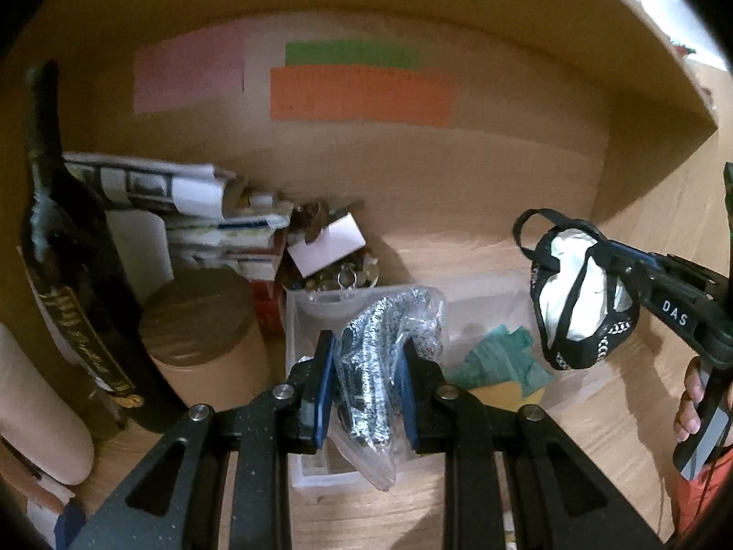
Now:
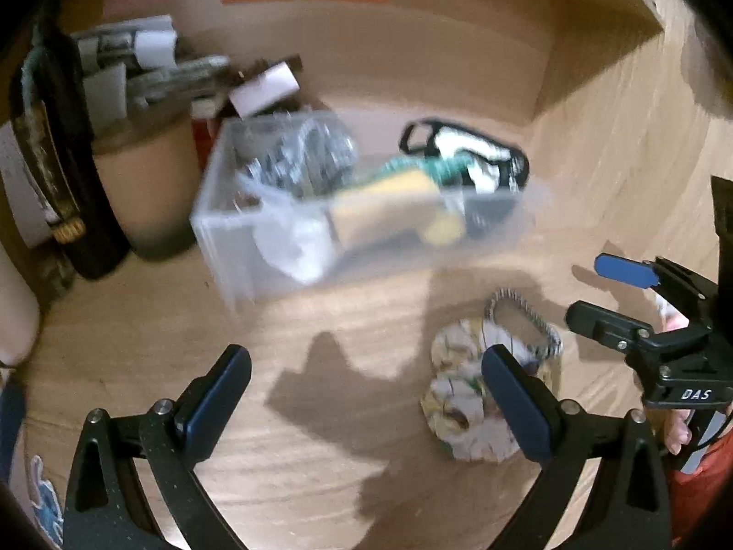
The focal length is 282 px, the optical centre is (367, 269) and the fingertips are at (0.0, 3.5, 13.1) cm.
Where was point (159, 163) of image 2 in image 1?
[229, 372]
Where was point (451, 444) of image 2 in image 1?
out of view
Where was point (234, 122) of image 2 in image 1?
[300, 295]
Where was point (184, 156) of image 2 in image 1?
[253, 358]
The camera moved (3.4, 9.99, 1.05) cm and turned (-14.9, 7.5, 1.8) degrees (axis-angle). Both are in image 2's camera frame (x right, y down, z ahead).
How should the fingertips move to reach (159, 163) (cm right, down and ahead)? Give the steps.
Same point in image 1: (229, 372)
Lens distortion: too large to triangulate
Estimated depth ≈ 14.0 cm
Right of the camera ≈ -13.8 cm
Down from the camera ≈ -7.1 cm
From the fingertips = (right, down, depth) - fingertips = (-13.8, -7.1, 14.0) - (0.0, 3.5, 13.1) = (-13.8, -10.6, 0.9) cm
Between the fingers? no
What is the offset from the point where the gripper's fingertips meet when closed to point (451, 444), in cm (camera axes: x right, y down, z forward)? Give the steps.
Same point in image 1: out of view, so can't triangulate
Estimated depth ≈ 11.7 cm
Right of the camera ≈ 4.2 cm
Down from the camera ≈ 8.8 cm
From the fingertips = (right, down, depth) - fingertips = (4.2, 8.8, 11.7) - (0.0, 3.5, 13.1) = (4.2, 5.3, -1.4) cm
Between the fingers? no
